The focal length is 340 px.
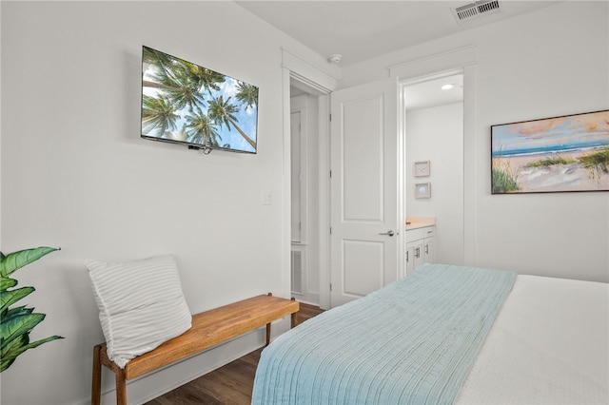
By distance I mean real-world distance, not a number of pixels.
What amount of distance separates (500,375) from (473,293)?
33.8 inches

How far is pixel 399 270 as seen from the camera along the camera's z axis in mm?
3326

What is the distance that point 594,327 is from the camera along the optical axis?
1.29 metres

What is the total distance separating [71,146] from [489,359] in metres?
2.02

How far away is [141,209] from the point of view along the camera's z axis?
201 centimetres

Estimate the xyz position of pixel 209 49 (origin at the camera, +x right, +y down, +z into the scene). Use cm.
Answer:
(-68, -110, 244)

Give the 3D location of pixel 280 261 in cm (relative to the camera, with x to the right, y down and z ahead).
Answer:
(-22, 54, 306)

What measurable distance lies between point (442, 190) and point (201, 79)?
390 cm

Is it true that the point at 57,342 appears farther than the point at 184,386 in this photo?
No

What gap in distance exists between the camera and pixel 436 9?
8.88ft

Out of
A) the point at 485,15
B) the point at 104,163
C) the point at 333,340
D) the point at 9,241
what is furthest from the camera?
the point at 485,15

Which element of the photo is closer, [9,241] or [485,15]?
[9,241]

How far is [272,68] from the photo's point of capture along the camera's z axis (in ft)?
9.77

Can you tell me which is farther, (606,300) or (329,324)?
(606,300)

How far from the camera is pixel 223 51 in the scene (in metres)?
2.54

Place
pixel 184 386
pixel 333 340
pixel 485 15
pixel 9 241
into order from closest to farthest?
1. pixel 333 340
2. pixel 9 241
3. pixel 184 386
4. pixel 485 15

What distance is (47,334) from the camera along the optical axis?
163cm

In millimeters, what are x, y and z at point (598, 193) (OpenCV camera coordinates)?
(2174, -67, 2514)

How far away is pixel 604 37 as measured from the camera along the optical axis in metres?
2.50

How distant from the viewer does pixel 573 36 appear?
8.55 ft

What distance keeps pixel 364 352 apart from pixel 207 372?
1717 millimetres

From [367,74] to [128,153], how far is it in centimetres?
262

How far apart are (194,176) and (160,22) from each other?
98 cm
